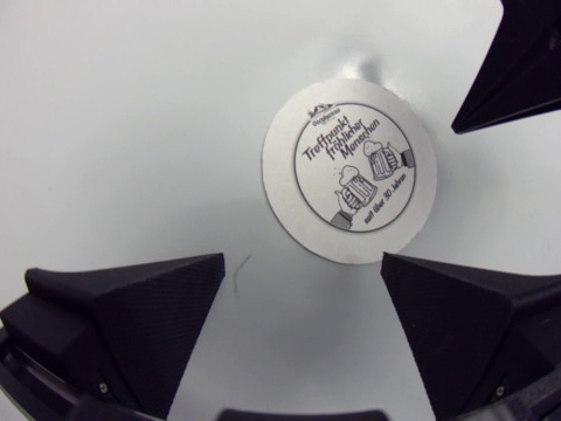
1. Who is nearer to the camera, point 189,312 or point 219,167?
point 189,312
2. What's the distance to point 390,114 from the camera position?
approximately 137 mm
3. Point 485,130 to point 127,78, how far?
approximately 242 mm
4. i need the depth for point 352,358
approximately 129 mm
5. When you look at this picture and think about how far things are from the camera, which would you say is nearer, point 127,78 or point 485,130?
point 127,78
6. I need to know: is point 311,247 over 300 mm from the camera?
no
